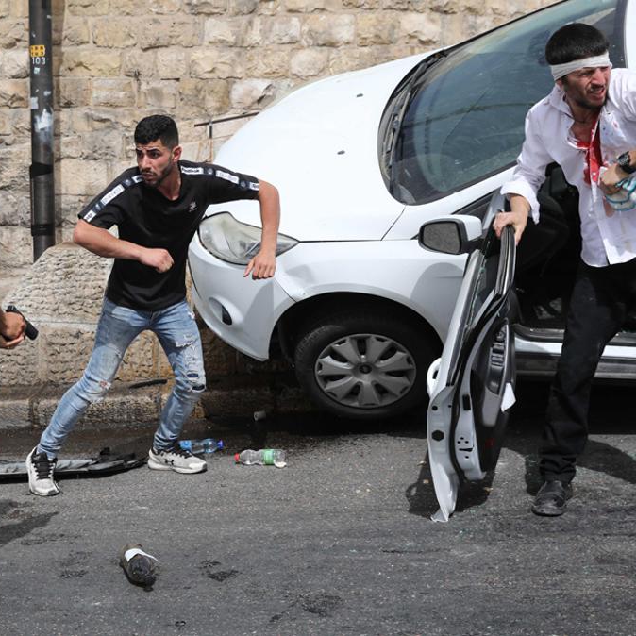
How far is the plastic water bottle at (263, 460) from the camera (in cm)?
590.2
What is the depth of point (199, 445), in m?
6.215
